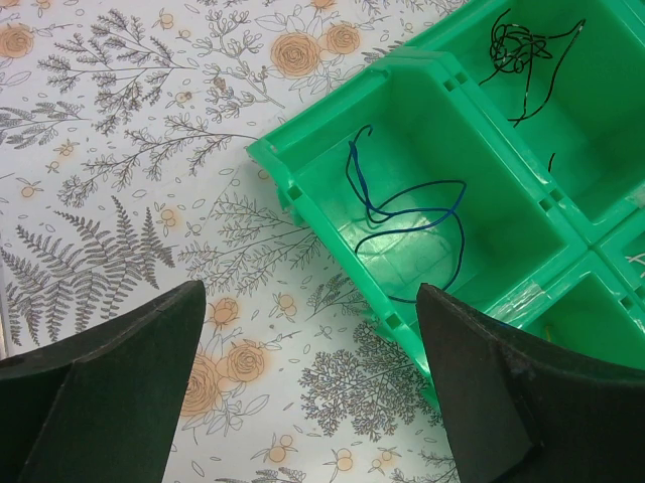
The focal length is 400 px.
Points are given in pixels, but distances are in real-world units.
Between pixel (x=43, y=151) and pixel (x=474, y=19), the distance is 0.334 m.
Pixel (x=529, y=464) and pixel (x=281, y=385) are 0.224 m apart.
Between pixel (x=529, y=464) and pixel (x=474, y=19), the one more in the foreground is pixel (x=529, y=464).
